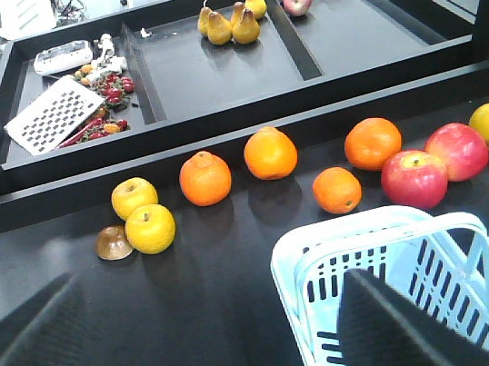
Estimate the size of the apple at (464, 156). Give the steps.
Physical size ~ 8.8 cm
Opposite edges: (440, 127), (478, 173)
Size in pixels = sqrt((478 - 440)**2 + (173 - 127)**2) = 60 px
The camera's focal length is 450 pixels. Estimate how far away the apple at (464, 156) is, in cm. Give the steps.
Distance from the camera = focal length * physical size / size in pixels = 450 * 8.8 / 60 = 66.0 cm
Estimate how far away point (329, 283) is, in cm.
58.3
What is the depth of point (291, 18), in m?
1.297
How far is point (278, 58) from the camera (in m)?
1.151
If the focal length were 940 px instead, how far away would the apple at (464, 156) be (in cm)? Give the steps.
Distance from the camera = focal length * physical size / size in pixels = 940 * 8.8 / 60 = 137.9 cm
